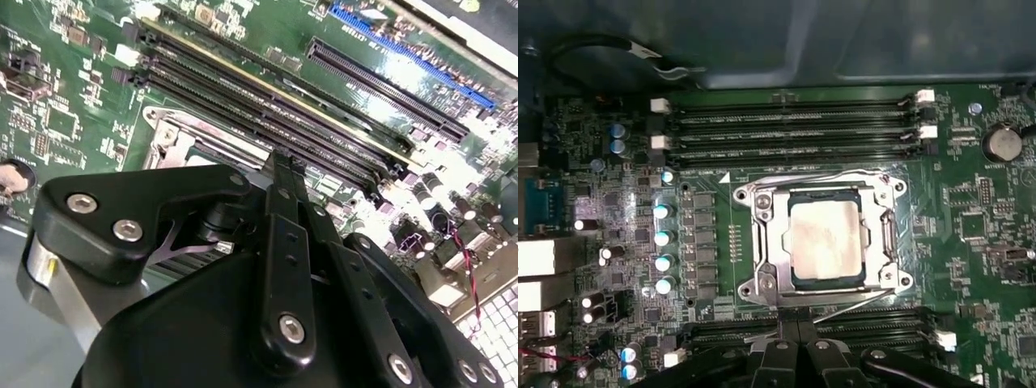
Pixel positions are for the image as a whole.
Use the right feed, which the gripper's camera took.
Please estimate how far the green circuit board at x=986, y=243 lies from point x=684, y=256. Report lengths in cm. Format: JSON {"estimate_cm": 18.1}
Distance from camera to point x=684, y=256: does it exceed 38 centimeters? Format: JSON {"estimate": false}
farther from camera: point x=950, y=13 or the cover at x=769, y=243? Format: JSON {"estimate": "cover at x=769, y=243"}
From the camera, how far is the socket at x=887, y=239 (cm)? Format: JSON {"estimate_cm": 18.4}
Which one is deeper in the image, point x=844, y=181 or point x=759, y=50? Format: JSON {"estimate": "point x=844, y=181"}
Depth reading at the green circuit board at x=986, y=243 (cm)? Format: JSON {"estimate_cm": 19.4}
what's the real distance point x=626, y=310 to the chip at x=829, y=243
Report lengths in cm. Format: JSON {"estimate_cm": 12.1}
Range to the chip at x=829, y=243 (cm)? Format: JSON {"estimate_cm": 18.0}
